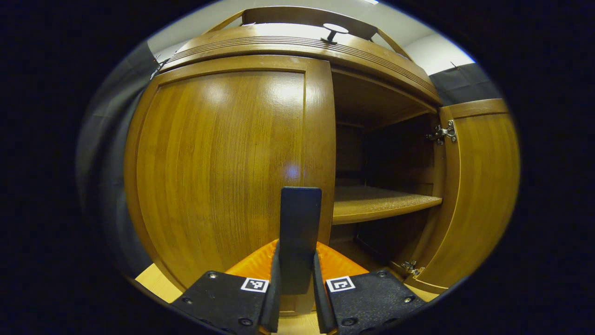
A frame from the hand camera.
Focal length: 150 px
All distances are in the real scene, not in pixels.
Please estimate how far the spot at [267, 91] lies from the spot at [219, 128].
approx. 7 cm
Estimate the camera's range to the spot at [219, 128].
approx. 13 cm
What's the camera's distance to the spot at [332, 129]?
approx. 15 cm
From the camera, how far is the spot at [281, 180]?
approx. 14 cm
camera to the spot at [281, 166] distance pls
approx. 14 cm
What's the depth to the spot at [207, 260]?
approx. 13 cm
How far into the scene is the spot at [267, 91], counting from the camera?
approx. 14 cm
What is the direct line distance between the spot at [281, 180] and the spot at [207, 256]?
approx. 14 cm
